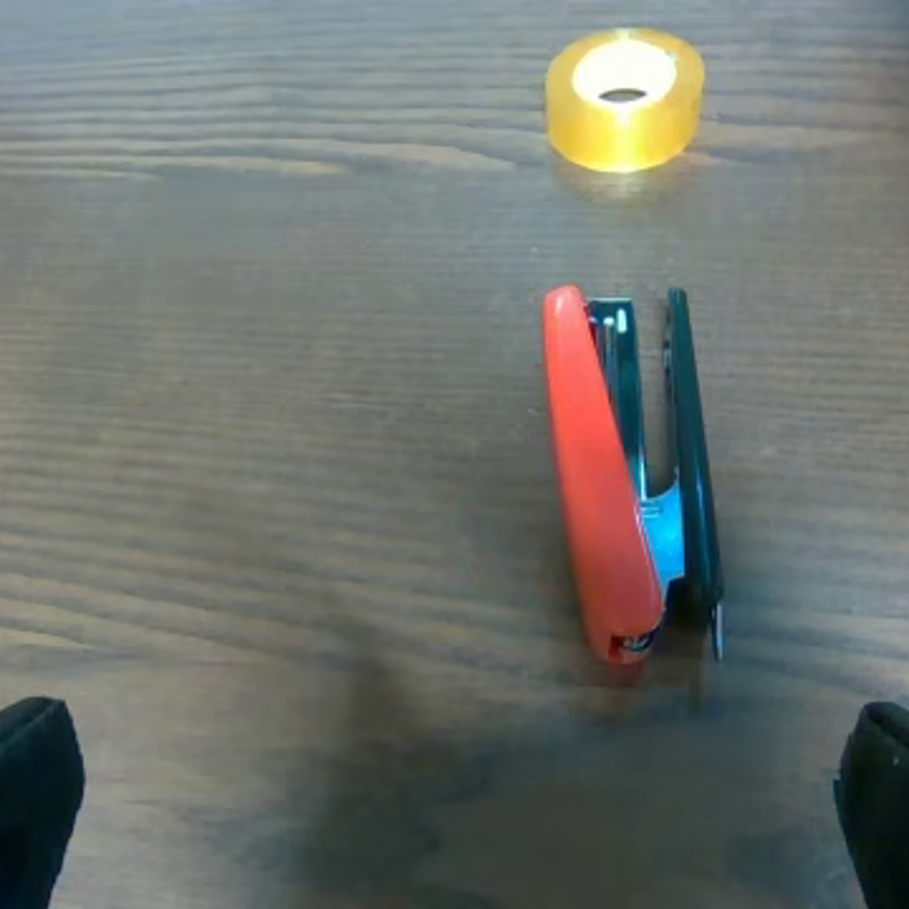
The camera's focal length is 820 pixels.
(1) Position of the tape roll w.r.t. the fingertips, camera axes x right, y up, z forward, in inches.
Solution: 2.4, 6.4, 7.1
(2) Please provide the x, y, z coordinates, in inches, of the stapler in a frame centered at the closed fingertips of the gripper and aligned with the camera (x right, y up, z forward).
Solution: 1.7, 0.4, 3.2
